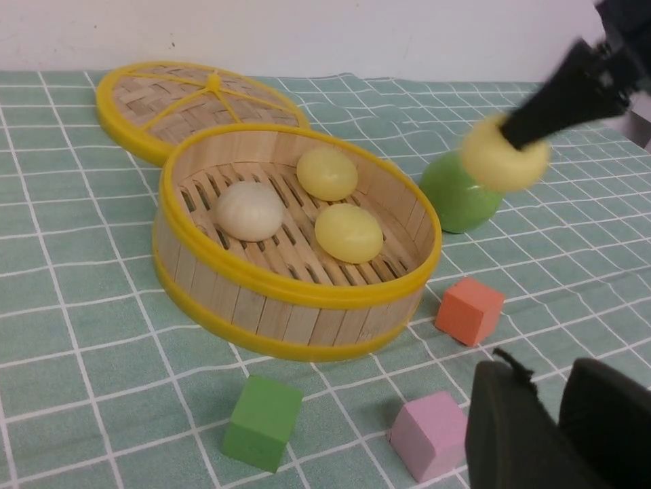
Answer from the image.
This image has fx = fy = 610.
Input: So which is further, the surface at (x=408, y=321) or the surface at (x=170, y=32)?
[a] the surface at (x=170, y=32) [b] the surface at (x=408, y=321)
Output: [a]
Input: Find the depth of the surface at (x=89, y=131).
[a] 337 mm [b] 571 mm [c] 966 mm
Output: [b]
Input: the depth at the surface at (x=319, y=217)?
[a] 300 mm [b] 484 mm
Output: [b]
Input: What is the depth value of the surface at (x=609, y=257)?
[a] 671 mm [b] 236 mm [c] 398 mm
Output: [a]
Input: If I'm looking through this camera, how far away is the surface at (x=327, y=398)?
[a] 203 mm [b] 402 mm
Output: [b]
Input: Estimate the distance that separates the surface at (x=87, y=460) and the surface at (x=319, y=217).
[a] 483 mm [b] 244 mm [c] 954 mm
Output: [b]
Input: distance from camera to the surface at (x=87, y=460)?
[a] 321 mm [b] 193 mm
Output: [a]
